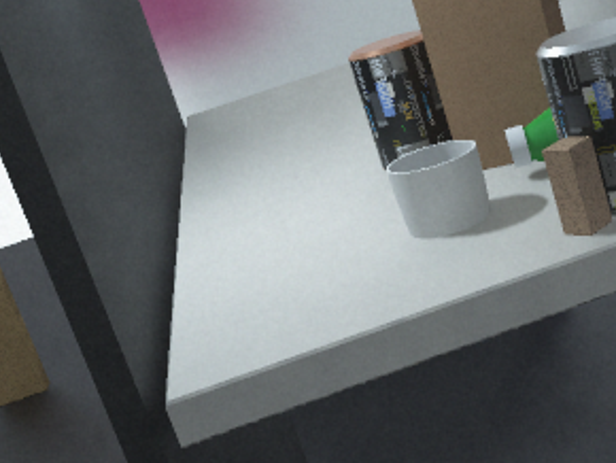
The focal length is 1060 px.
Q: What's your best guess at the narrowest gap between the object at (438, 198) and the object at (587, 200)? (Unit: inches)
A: 3.3 in
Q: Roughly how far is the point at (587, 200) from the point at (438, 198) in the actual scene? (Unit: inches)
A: 4.6 in
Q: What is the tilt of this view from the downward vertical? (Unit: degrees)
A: 75 deg
